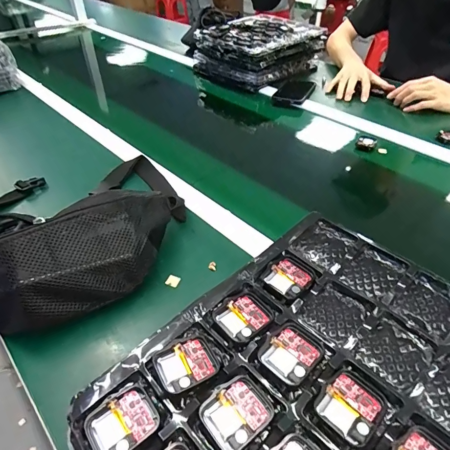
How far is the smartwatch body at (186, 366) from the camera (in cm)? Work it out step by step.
Endpoints: (159, 378), (209, 351)
Real size ≈ 4.2 cm
Size in pixels = √((209 − 159)² + (378 − 351)²) = 57 px
Focal length ≈ 350 px
Distance = focal length × real size / size in pixels = 350 × 4.2 / 57 = 25.8 cm
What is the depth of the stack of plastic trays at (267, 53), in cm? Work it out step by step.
Endpoints: (194, 39), (316, 65)
Real size ≈ 37.7 cm
Size in pixels = √((316 − 194)² + (65 − 39)²) = 125 px
Distance = focal length × real size / size in pixels = 350 × 37.7 / 125 = 105.6 cm
